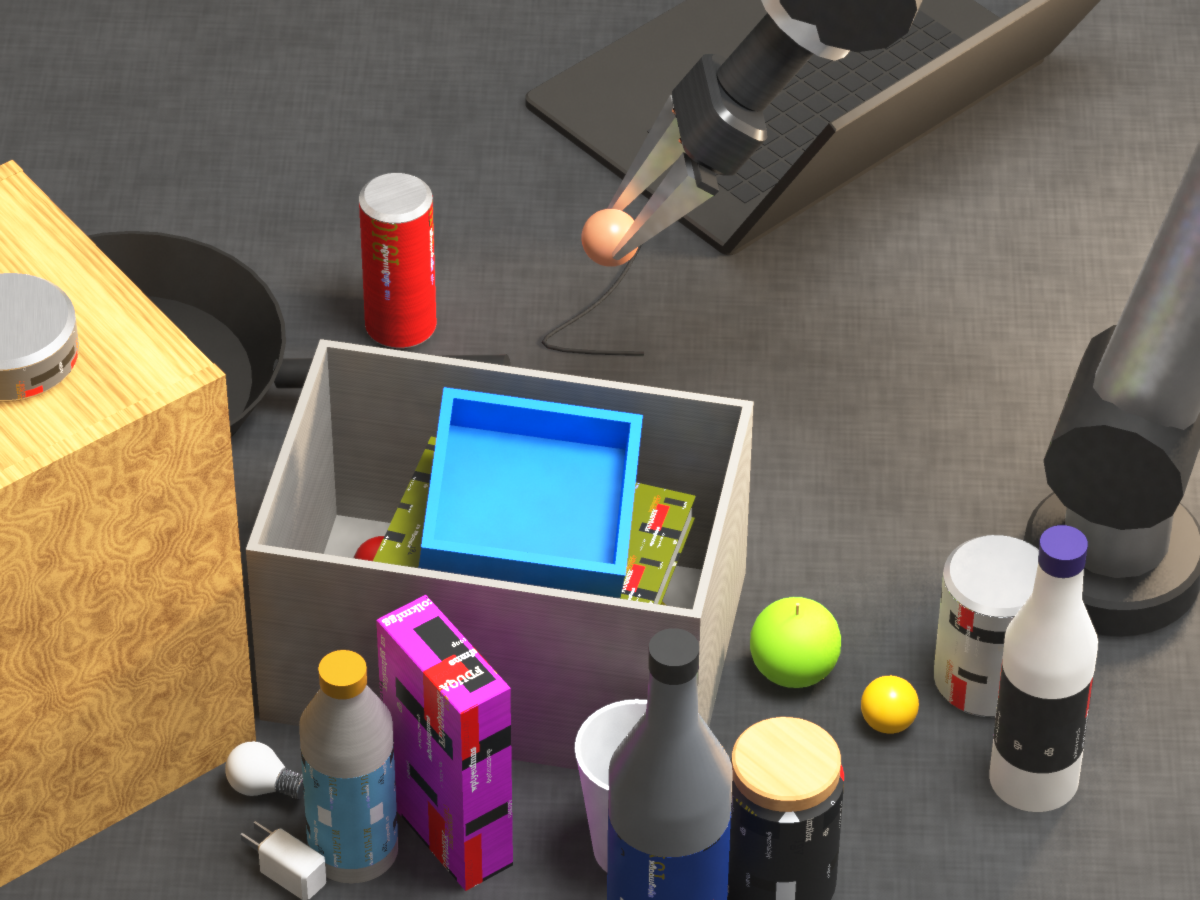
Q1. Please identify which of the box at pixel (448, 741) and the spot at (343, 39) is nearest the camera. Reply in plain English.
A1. Of the spot at (343, 39) and the box at pixel (448, 741), the one nearer the lens is the box at pixel (448, 741).

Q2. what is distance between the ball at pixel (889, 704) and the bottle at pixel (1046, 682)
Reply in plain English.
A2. Between the ball at pixel (889, 704) and the bottle at pixel (1046, 682), the distance is 0.15 metres.

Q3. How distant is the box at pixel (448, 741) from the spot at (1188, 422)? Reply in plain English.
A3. Between the spot at (1188, 422) and the box at pixel (448, 741), the distance is 0.55 metres.

